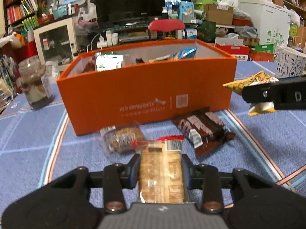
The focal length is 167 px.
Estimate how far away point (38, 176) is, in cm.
18.4
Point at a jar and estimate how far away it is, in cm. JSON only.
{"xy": [35, 85], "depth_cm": 31.1}
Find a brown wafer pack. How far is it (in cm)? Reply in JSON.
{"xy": [201, 131], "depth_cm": 22.4}
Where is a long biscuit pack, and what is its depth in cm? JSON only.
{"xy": [162, 173], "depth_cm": 12.6}
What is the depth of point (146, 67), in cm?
22.0
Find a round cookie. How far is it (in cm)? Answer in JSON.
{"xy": [121, 139], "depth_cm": 21.7}
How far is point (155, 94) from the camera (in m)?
0.25
